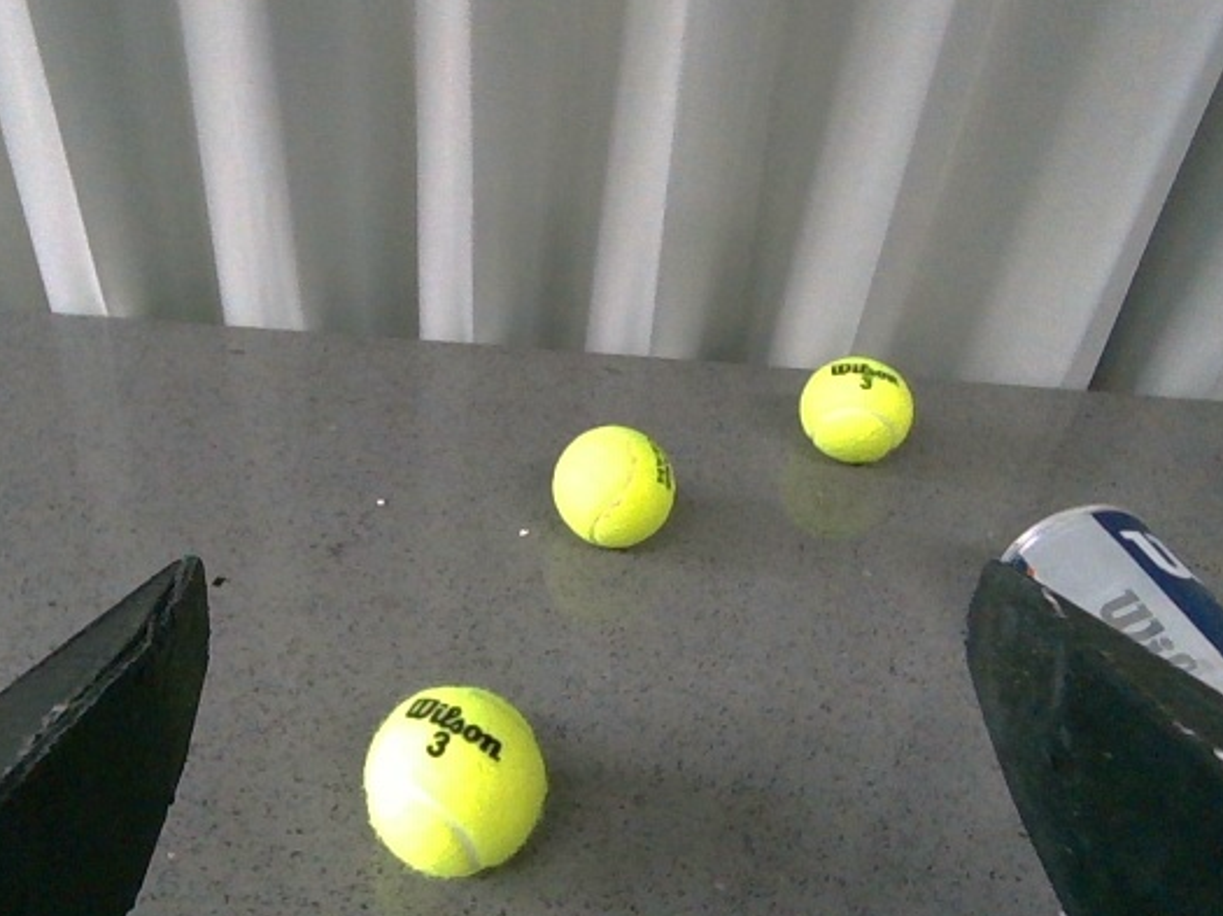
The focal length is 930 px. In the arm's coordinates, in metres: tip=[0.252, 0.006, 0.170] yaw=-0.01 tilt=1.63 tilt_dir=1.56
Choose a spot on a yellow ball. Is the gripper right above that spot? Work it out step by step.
Yellow ball: pixel (453, 779)
Going straight down, the gripper lands: below the image
Gap right in the image ≈ -0.016 m
Gap up in the image ≈ 0.148 m
Image right, in the arm's axes = (cos(yaw), sin(yaw)) = (cos(-0.01), sin(-0.01)) = (1.000, -0.010)
Image up, in the arm's axes = (-sin(yaw), cos(yaw)) = (0.010, 1.000)
Move = gap right · image right + gap up · image up = -0.016 · (1.000, -0.010) + 0.148 · (0.010, 1.000) = (-0.015, 0.148) m
Target = tip + move = (0.252, 0.006) + (-0.015, 0.148) = (0.237, 0.154) m
Length of the move = √((-0.015)² + 0.148²) = 0.149 m
Lined up (within 0.02 m)? 0.149 ≥ 0.02, so no
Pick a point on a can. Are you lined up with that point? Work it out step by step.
Can: pixel (1093, 553)
Going straight down, the gripper lands: below the image
Gap right in the image ≈ 0.229 m
Gap up in the image ≈ 0.213 m
Image right, in the arm's axes = (cos(yaw), sin(yaw)) = (cos(-0.01), sin(-0.01)) = (1.000, -0.010)
Image up, in the arm's axes = (-sin(yaw), cos(yaw)) = (0.010, 1.000)
Move = gap right · image right + gap up · image up = 0.229 · (1.000, -0.010) + 0.213 · (0.010, 1.000) = (0.231, 0.211) m
Target = tip + move = (0.252, 0.006) + (0.231, 0.211) = (0.483, 0.217) m
Length of the move = √(0.231² + 0.211²) = 0.313 m
Lined up (within 0.02 m)? 0.313 ≥ 0.02, so no
